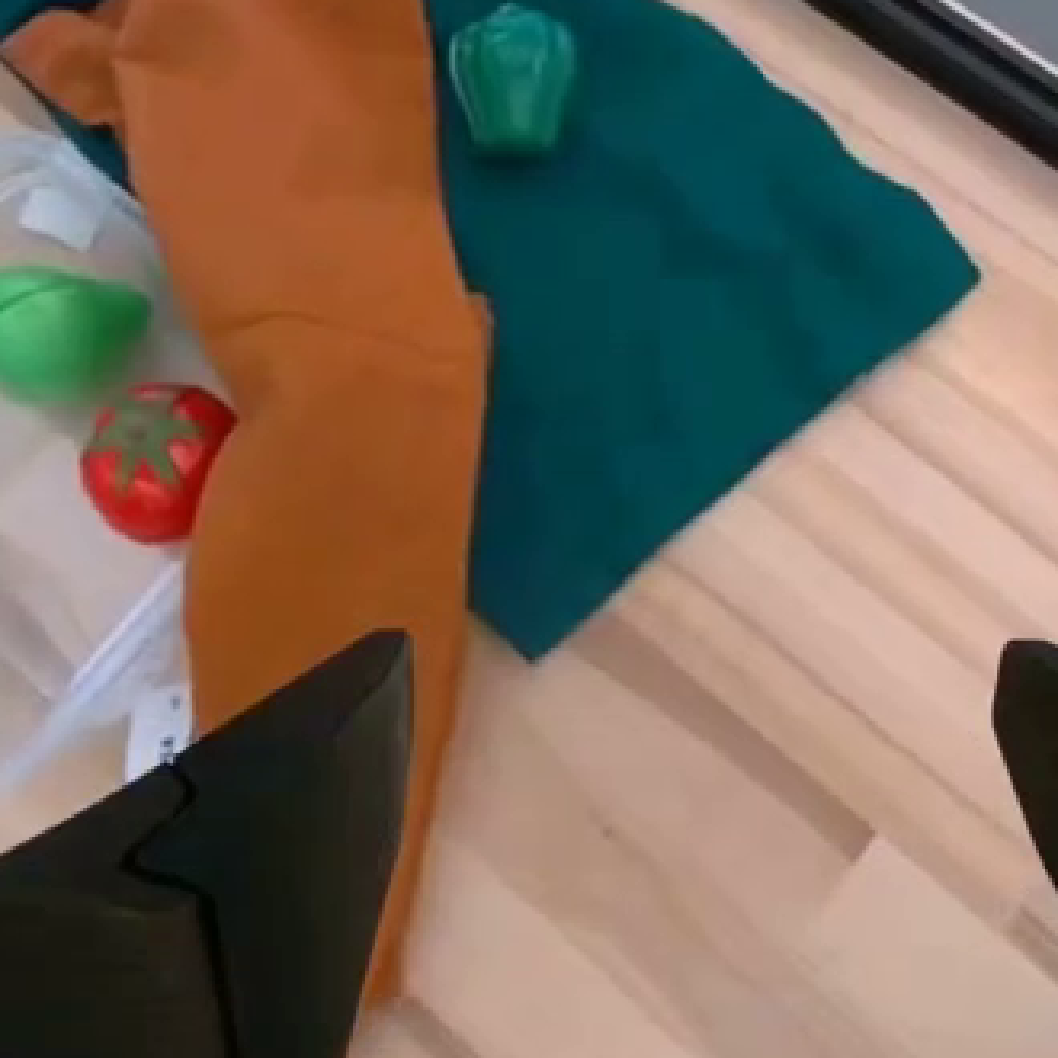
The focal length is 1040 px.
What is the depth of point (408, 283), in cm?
34.4
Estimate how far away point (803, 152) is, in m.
0.41
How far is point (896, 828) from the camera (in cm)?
34.5
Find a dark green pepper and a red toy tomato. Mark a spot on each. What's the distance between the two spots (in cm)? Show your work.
Dark green pepper: at (514, 62), depth: about 38.4 cm
Red toy tomato: at (165, 431), depth: about 33.6 cm
Offset across the image: about 17.7 cm
Depth offset = 38.4 - 33.6 = 4.8 cm
Distance = sqrt(offset across the image^2 + depth offset^2) = sqrt(17.7^2 + 4.8^2) = 18.3 cm
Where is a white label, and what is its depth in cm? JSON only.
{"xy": [165, 710], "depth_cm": 35.8}
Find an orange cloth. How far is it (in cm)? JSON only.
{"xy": [248, 65], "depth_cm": 39.4}
